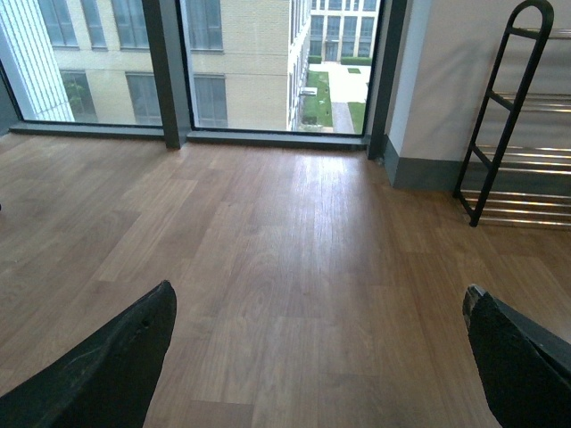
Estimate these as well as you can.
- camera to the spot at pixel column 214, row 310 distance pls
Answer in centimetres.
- Estimated at 75.2 cm.
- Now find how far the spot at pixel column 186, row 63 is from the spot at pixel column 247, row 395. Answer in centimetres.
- 137.3 cm or so.
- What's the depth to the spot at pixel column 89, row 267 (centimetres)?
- 86.2 cm.
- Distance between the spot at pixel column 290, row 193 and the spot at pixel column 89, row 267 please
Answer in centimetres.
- They're about 62.7 cm apart.
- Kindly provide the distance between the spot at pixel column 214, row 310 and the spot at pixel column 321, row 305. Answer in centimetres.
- roughly 22.8 cm
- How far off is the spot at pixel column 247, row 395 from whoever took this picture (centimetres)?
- 59.8 cm or so.
